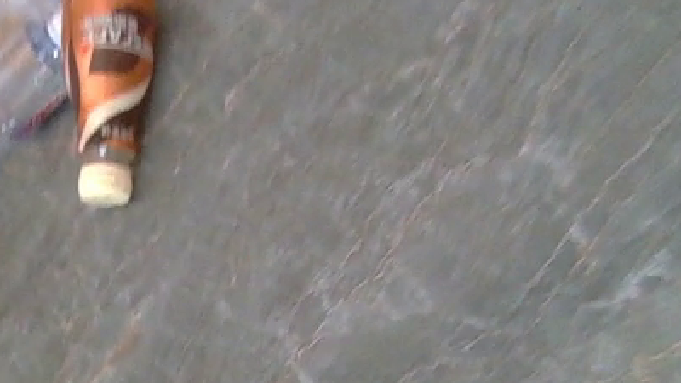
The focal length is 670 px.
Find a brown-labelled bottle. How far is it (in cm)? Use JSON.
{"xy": [108, 33], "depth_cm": 40.7}
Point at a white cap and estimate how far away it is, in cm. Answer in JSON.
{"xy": [104, 181], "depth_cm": 40.6}
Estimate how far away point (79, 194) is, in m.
0.458
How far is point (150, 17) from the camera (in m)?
0.434
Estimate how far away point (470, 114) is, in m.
0.310
